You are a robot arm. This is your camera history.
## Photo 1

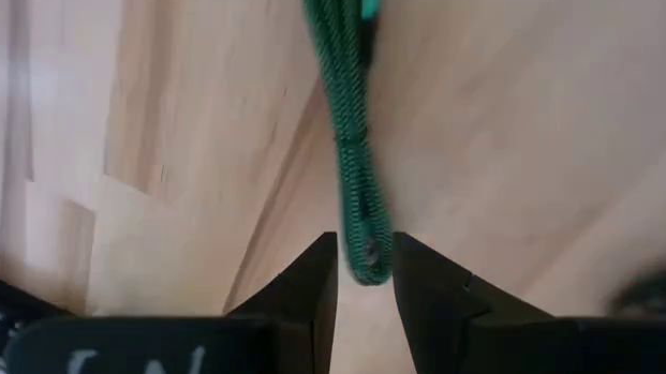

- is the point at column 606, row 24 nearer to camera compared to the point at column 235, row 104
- yep
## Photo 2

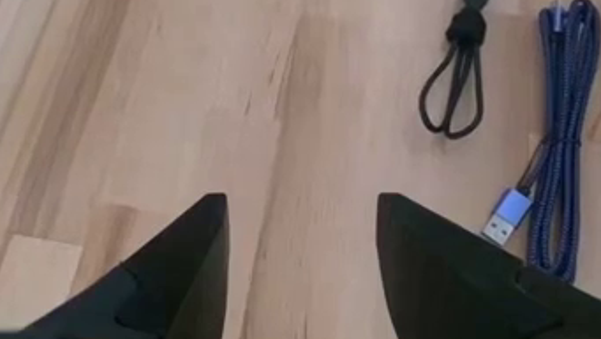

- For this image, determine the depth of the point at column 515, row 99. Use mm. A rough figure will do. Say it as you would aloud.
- three hundred thirty-seven millimetres
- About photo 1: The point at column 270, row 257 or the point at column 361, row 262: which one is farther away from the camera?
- the point at column 270, row 257
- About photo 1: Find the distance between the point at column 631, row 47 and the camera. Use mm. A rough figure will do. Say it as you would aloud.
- one hundred twenty-six millimetres
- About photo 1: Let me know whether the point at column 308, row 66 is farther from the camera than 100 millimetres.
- yep
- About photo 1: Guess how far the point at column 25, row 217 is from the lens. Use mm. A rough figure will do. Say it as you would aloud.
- two hundred twenty millimetres
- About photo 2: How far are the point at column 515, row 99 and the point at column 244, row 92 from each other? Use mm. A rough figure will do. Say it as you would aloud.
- one hundred fifty-eight millimetres
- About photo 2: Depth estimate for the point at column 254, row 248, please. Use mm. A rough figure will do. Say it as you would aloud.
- three hundred six millimetres
